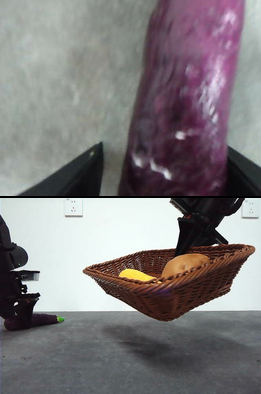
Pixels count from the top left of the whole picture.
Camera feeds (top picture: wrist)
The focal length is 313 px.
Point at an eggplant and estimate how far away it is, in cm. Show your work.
Location: (188, 96)
Edges: (139, 84), (231, 93)
Size in the image = √((231 − 139)² + (93 − 84)²) = 92 px
Real size ≈ 3.1 cm
Depth = focal length × real size ÷ size in the image = 313 × 3.1 ÷ 92 = 10.5 cm
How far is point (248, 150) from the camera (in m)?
0.144
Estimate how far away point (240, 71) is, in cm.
14.3
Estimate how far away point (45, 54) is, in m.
0.142
